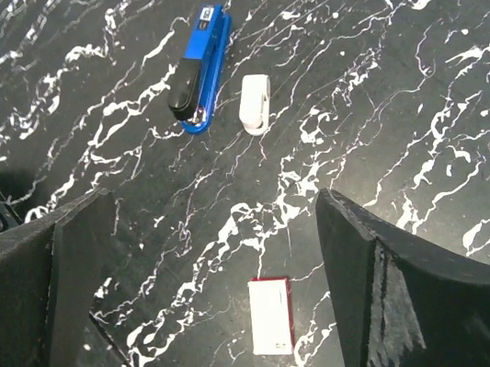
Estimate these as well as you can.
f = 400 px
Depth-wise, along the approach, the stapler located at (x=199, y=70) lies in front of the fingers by 26 centimetres.
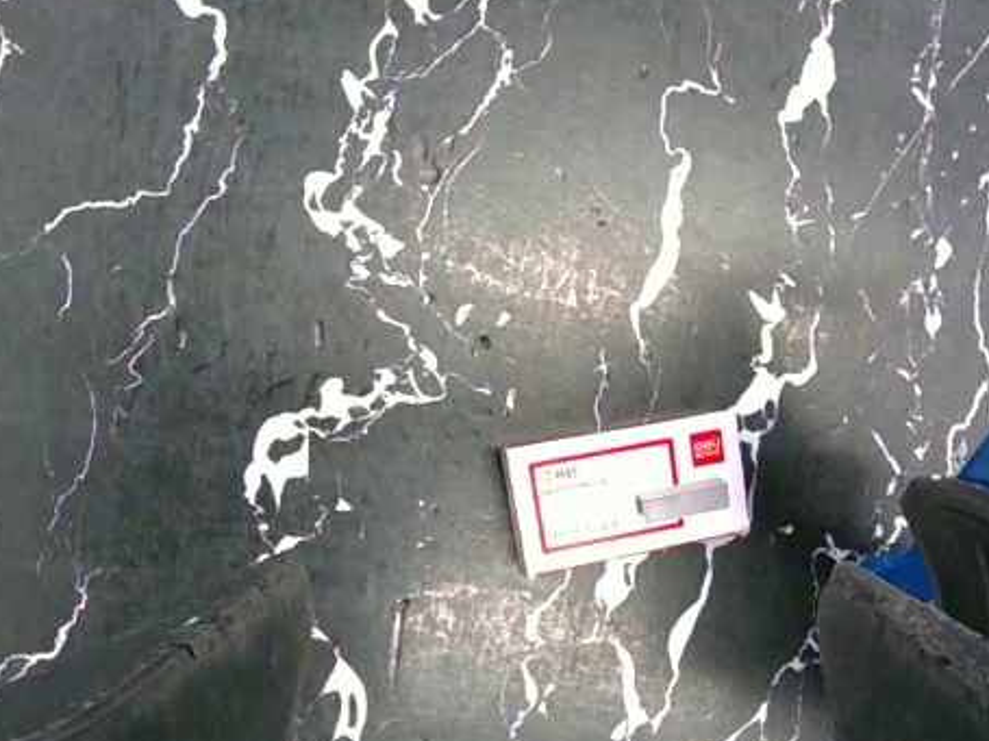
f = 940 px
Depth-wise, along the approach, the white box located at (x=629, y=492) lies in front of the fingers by 9 centimetres.
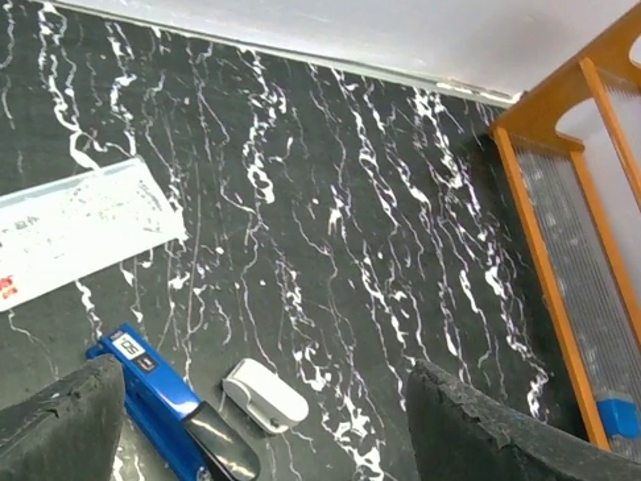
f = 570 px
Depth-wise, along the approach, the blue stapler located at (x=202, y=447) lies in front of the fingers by 9 centimetres.
